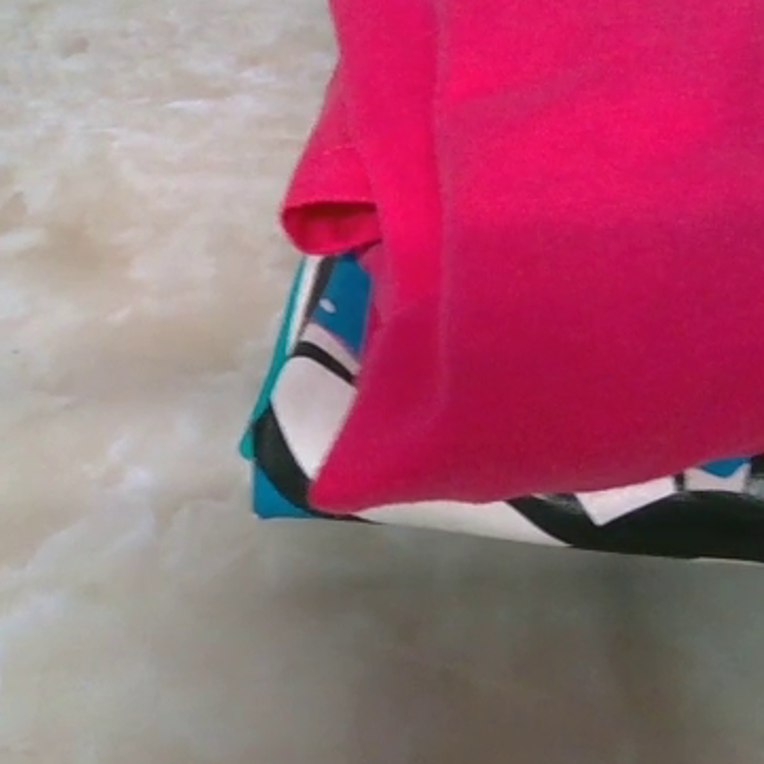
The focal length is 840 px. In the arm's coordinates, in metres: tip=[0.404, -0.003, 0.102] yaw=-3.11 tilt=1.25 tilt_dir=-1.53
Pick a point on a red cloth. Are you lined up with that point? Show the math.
Red cloth: pixel (695, 130)
Going straight down, the gripper lands: below the picture
Gap right in the picture ≈ 0.049 m
Gap up in the picture ≈ 0.080 m
Picture right, in the arm's axes = (cos(yaw), sin(yaw)) = (cos(-3.11), sin(-3.11)) = (-1.000, -0.032)
Picture up, in the arm's axes = (-sin(yaw), cos(yaw)) = (0.032, -1.000)
Move = gap right × picture right + gap up × picture up = 0.049 × (-1.000, -0.032) + 0.080 × (0.032, -1.000) = (-0.046, -0.082) m
Target = tip + move = (0.404, -0.003) + (-0.046, -0.082) = (0.358, -0.085) m
Length of the move = √((-0.046)² + (-0.082)²) = 0.094 m
Lined up (within 0.02 m)? 0.094 ≥ 0.02, so no
